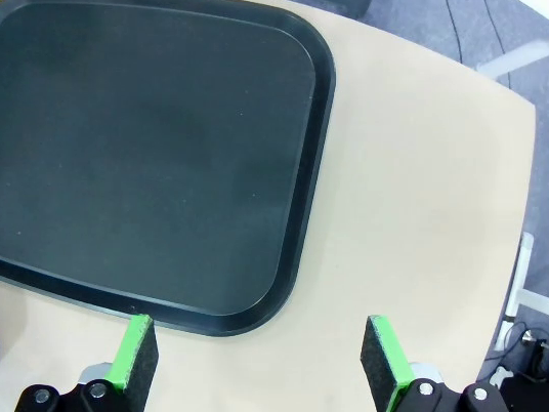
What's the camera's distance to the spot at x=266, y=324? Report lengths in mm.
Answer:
~298 millimetres
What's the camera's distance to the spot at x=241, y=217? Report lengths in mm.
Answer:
~289 millimetres
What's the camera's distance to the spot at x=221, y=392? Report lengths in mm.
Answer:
~296 millimetres
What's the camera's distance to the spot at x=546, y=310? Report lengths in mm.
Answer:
~1064 millimetres
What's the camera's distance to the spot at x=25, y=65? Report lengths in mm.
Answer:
~264 millimetres
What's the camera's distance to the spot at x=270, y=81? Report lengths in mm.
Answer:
~289 millimetres
